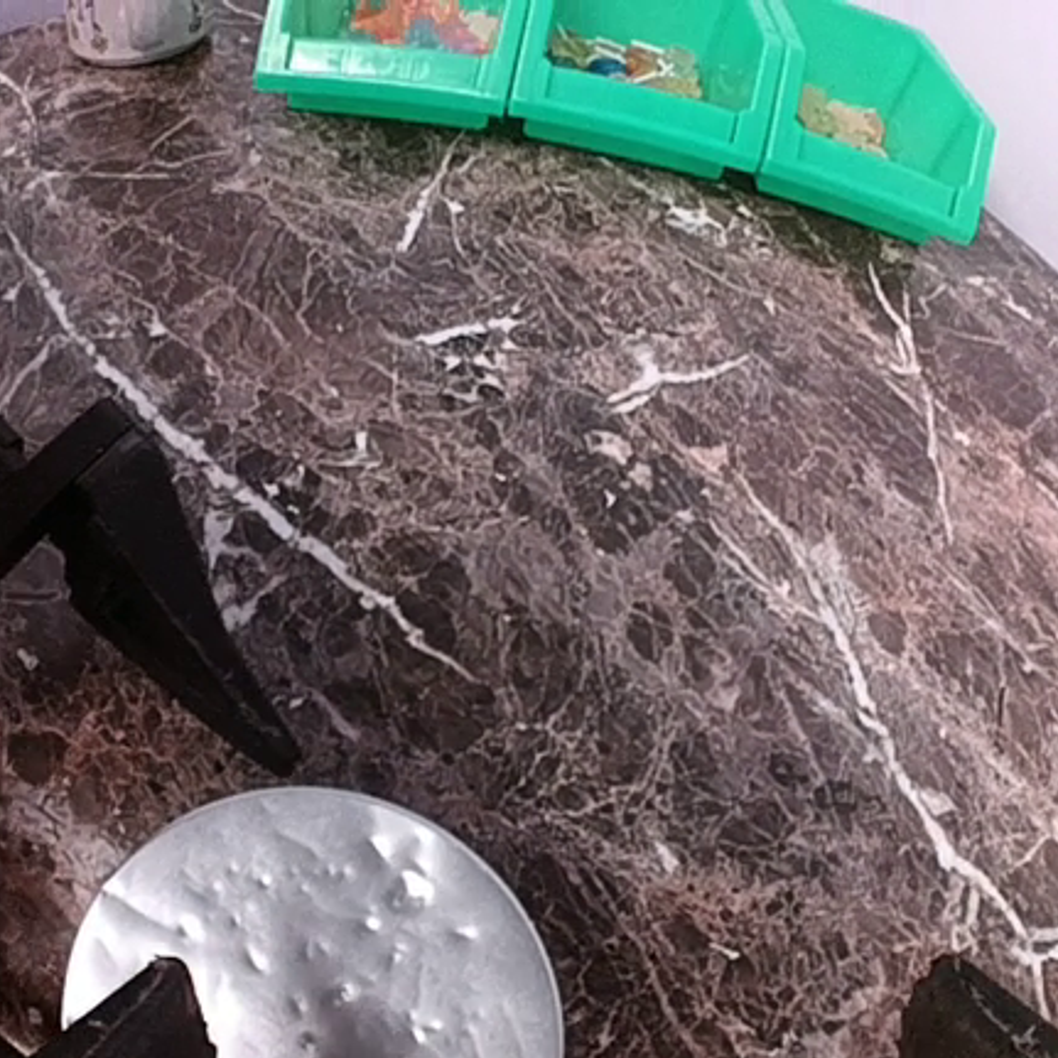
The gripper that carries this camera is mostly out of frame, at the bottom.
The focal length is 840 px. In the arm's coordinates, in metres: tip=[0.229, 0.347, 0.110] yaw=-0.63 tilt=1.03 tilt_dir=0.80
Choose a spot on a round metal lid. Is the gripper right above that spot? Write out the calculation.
Round metal lid: pixel (371, 975)
Spot straight below the gripper: (511, 1029)
Gap right in the picture ≈ -0.023 m
Gap up in the picture ≈ 0.007 m
Picture right, in the arm's axes = (cos(yaw), sin(yaw)) = (cos(-0.63), sin(-0.63)) = (0.808, -0.589)
Picture up, in the arm's axes = (-sin(yaw), cos(yaw)) = (0.589, 0.808)
Move = gap right · picture right + gap up · picture up = -0.023 · (0.808, -0.589) + 0.007 · (0.589, 0.808) = (-0.014, 0.019) m
Goal = tip + move = (0.229, 0.347) + (-0.014, 0.019) = (0.215, 0.366) m
Distance to move = √((-0.014)² + 0.019²) = 0.024 m
Lined up (within 0.02 m)? 0.024 ≥ 0.02, so no
